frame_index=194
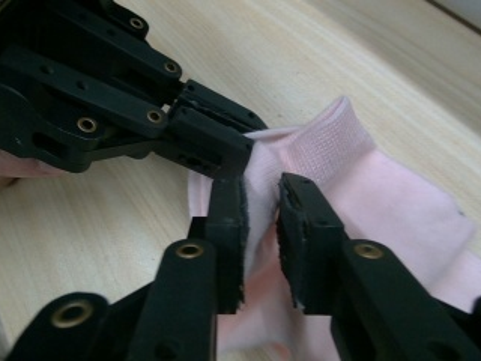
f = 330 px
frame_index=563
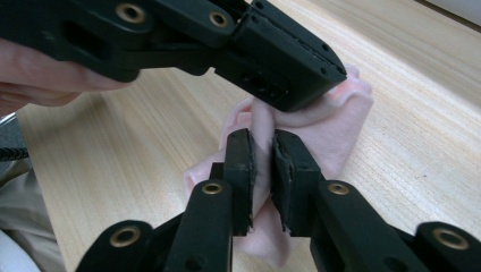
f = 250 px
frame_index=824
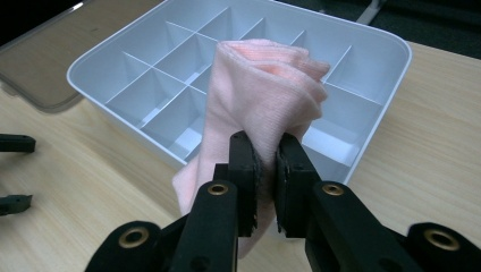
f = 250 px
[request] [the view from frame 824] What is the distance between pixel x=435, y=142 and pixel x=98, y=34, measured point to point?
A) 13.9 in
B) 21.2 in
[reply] B)
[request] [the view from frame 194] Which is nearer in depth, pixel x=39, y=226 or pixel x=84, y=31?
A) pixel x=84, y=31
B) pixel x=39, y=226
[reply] A)
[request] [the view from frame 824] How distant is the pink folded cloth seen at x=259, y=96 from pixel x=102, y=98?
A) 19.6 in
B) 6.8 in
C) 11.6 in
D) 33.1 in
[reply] C)
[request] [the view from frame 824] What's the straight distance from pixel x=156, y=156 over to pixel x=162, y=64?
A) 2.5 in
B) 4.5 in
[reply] B)
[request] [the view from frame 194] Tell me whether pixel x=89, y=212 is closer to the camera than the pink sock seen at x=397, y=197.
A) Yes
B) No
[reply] B)
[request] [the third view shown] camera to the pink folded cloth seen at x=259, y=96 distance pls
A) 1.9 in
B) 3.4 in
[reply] B)
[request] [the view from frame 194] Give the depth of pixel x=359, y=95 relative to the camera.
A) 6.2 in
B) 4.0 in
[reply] A)
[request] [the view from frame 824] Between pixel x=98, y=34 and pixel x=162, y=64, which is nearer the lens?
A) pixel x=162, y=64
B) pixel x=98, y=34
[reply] A)
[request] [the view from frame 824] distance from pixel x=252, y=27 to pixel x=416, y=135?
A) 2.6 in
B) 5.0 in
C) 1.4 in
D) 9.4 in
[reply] D)
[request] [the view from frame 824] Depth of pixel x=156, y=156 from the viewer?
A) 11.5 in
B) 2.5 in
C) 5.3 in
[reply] A)
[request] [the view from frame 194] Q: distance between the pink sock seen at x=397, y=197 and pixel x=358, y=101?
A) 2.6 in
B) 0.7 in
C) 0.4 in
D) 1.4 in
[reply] A)
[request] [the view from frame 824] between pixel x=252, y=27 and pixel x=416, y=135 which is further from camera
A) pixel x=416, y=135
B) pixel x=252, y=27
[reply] B)
